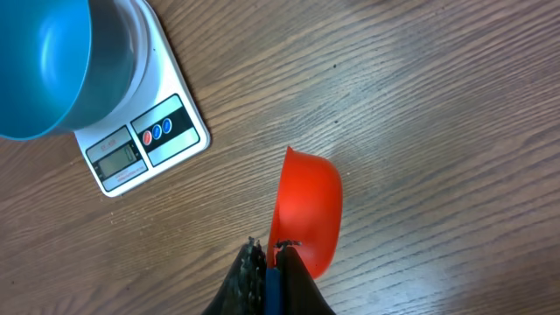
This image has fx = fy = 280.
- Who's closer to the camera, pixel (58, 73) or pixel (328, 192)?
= pixel (328, 192)
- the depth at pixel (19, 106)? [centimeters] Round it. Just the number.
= 28
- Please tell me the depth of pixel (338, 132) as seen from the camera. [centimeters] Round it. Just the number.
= 27
